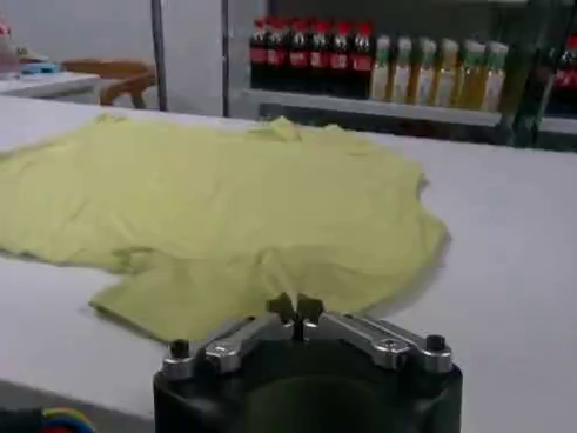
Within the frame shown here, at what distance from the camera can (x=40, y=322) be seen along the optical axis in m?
0.229

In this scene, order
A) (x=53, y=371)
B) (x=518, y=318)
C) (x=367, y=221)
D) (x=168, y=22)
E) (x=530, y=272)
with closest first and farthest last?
(x=53, y=371) < (x=518, y=318) < (x=530, y=272) < (x=367, y=221) < (x=168, y=22)

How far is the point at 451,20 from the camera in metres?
1.481

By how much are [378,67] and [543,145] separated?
68.1 cm

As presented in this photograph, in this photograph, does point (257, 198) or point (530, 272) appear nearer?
point (530, 272)

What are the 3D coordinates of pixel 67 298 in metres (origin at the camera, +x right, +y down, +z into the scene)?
(-0.145, 0.053, 0.250)

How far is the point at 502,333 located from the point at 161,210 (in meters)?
0.296

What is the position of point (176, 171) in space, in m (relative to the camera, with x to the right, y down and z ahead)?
(-0.133, -0.053, 0.462)

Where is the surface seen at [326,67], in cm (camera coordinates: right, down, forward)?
(12.7, -50.5, 133.4)

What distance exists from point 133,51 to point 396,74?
4.789 feet

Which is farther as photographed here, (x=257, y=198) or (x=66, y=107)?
(x=66, y=107)

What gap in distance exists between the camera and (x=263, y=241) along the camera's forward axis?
32.6 cm

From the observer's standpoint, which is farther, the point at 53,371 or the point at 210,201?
the point at 210,201

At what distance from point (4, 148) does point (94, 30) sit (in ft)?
6.251

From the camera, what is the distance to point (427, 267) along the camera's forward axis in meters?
0.304

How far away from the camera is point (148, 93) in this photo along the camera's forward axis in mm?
2120

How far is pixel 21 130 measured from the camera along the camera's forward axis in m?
0.599

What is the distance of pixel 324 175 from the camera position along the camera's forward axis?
0.471 meters

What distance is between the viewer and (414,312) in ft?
0.835

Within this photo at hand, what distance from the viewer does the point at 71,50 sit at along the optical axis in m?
2.145

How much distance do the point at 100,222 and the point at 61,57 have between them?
7.627ft

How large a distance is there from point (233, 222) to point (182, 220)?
0.151 feet

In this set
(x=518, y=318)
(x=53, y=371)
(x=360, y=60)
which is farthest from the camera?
(x=360, y=60)
